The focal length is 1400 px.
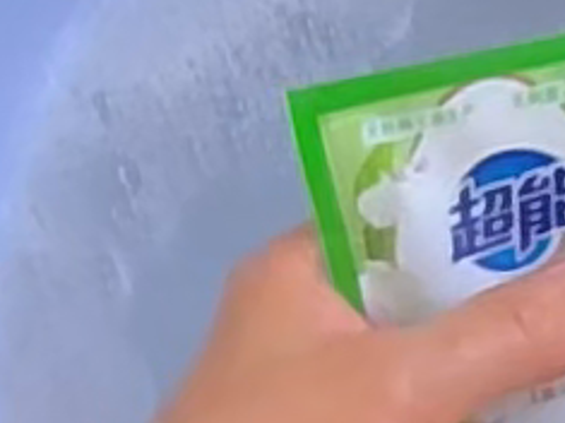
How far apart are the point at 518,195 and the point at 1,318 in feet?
0.76

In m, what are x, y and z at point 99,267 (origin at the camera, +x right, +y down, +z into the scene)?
(-0.058, 0.018, 0.454)

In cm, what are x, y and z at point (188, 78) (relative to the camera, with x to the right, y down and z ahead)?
(-3.1, -4.5, 47.3)

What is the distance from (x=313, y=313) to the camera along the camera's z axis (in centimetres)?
25.7

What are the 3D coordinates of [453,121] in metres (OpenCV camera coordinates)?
(0.032, -0.017, 0.257)

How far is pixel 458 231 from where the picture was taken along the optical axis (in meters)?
0.26

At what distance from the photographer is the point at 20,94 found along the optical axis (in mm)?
458

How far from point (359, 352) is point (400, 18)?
0.25 metres

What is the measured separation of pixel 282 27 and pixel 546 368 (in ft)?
0.83

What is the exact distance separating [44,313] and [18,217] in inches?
1.28

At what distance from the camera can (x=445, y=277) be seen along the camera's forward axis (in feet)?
0.85

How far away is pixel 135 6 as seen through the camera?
0.48 metres

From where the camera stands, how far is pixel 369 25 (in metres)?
0.47

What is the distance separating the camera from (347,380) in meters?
0.24

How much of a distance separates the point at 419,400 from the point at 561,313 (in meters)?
0.03

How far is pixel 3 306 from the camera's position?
448 millimetres

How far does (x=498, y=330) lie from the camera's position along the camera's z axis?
0.24 m
